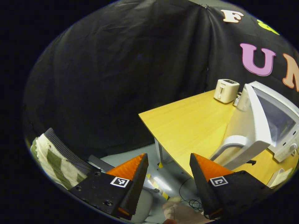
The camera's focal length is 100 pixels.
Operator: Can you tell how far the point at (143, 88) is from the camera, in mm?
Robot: 654
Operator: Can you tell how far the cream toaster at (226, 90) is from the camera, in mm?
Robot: 484
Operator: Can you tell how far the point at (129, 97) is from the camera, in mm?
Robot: 659
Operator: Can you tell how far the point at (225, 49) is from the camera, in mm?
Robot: 504
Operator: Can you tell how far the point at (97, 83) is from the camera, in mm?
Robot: 525
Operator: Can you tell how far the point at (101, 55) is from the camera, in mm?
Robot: 424
